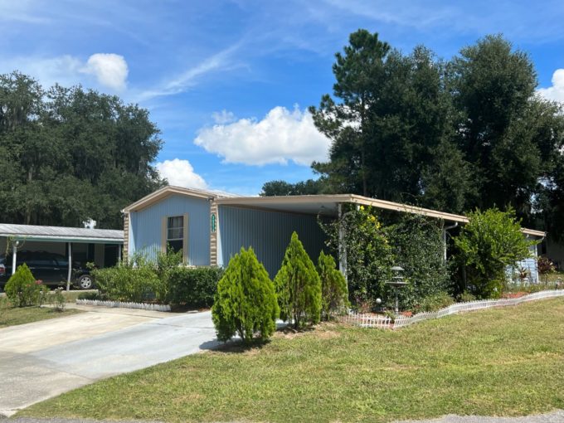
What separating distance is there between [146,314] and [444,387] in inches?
304

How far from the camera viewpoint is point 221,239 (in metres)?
12.8

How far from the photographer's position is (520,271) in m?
16.5

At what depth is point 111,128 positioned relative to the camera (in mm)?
39406

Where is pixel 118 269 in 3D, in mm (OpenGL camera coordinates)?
(-4391, -1568, -13523)

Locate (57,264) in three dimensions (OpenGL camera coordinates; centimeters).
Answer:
(-924, -220, -2077)

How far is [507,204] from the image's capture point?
25688mm

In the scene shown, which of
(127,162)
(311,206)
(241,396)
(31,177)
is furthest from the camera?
(127,162)

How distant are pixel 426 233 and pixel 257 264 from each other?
588cm

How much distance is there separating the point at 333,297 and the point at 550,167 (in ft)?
65.5

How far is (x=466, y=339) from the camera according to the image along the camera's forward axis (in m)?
8.14

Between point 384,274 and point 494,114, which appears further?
point 494,114

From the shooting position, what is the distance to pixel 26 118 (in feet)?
117

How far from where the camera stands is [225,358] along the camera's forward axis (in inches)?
280

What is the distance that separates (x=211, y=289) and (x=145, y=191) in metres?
29.7

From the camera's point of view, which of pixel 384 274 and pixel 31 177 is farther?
pixel 31 177

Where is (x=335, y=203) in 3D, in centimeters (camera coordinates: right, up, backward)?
(126, 19, -1187)

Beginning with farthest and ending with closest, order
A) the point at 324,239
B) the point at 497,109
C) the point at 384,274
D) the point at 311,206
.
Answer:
the point at 497,109 → the point at 324,239 → the point at 311,206 → the point at 384,274

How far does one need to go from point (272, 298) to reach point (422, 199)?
56.2 feet

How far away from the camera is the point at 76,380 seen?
6.37m

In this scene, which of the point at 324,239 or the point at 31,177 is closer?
the point at 324,239

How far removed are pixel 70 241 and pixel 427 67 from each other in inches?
718

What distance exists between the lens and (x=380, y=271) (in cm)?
1052
